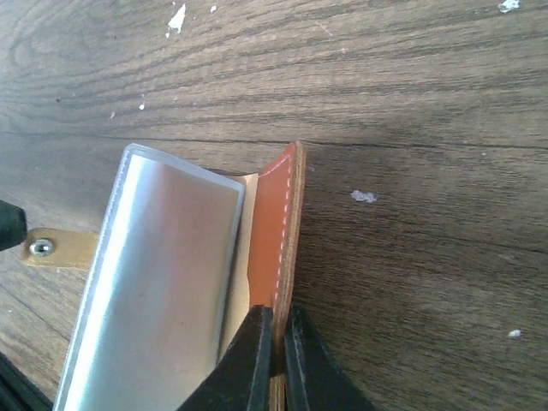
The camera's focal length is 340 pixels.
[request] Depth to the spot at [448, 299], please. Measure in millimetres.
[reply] 105 mm
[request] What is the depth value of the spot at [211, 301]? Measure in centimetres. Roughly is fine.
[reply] 12 cm
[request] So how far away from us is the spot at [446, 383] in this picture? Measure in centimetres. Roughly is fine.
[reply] 10 cm
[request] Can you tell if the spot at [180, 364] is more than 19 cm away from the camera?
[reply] no
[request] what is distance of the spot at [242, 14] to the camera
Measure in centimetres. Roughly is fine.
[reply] 18 cm
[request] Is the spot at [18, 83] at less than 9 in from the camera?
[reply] no
